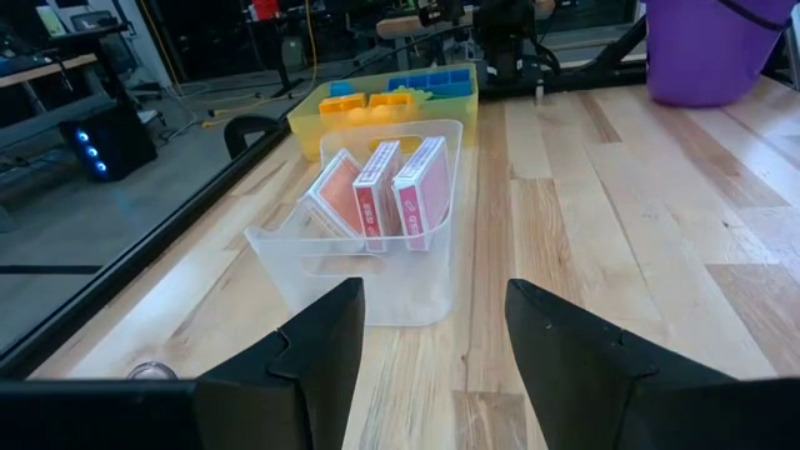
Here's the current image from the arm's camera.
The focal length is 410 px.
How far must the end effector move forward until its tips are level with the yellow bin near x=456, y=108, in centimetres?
approximately 42.1 centimetres
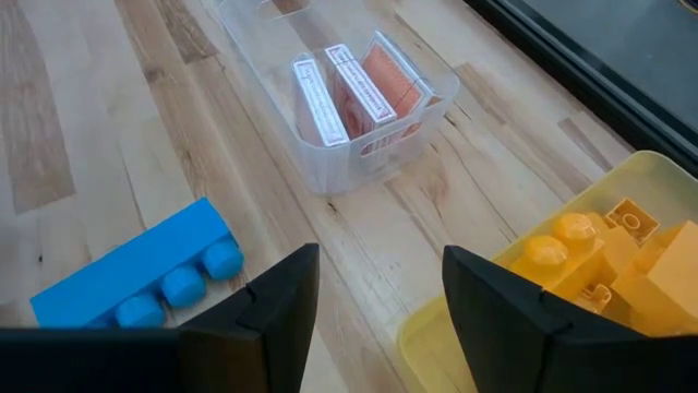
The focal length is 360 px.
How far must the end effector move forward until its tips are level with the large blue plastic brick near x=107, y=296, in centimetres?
approximately 10.3 centimetres
